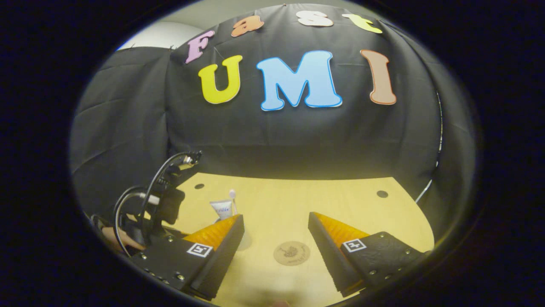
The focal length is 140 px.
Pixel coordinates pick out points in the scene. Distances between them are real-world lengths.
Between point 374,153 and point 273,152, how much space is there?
1.528 ft

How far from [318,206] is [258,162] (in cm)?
39.4

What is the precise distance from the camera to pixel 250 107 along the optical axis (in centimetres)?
60.4

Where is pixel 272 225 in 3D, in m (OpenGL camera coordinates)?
(-0.002, -0.229, -0.360)

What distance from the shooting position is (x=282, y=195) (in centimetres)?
51.4

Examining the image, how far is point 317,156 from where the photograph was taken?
0.573 metres

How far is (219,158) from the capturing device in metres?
0.763

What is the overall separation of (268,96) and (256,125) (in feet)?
0.542

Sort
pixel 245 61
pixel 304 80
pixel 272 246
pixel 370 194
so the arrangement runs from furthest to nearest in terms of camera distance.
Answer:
pixel 245 61 → pixel 304 80 → pixel 370 194 → pixel 272 246

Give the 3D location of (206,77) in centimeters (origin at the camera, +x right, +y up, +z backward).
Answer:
(-39.2, 53.4, -60.1)

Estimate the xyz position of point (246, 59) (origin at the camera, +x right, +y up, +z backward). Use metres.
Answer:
(-0.133, 0.553, -0.507)

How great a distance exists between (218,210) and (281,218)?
0.690 feet

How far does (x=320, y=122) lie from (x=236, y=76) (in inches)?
19.03

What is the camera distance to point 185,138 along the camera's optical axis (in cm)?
79.6

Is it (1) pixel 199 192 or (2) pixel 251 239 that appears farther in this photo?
(1) pixel 199 192

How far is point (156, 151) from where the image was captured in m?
0.735

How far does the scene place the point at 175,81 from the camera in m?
0.663

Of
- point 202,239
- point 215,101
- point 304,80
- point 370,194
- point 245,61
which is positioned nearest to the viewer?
point 202,239

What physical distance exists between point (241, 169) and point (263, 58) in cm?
67.6

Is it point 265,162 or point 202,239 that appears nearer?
point 202,239

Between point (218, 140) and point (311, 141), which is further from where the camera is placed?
point (218, 140)

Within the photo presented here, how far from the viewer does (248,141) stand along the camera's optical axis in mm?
673

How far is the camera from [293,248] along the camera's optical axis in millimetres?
267
